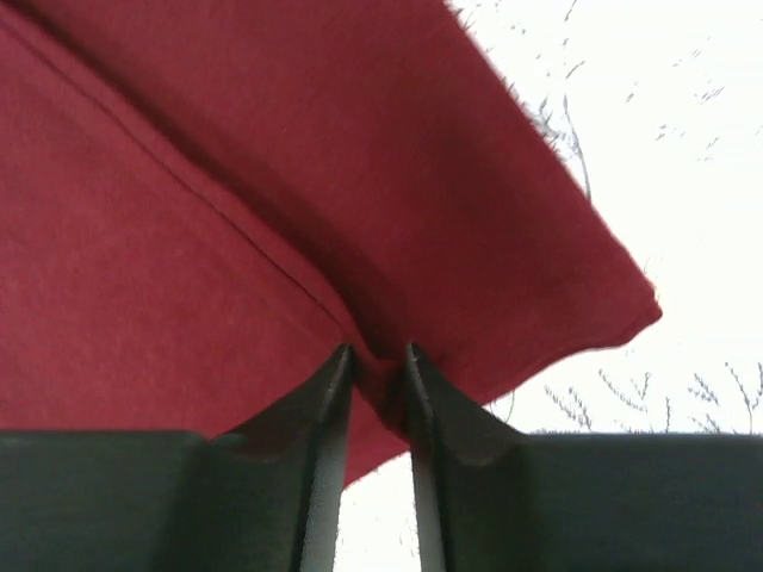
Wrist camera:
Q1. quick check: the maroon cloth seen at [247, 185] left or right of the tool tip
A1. left

